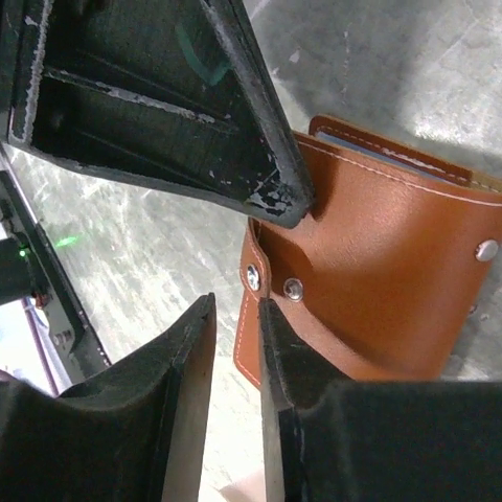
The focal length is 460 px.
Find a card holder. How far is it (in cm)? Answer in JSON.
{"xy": [387, 271], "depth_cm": 13.0}
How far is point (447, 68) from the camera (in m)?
0.122
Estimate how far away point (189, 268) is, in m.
0.252
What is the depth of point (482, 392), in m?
0.033
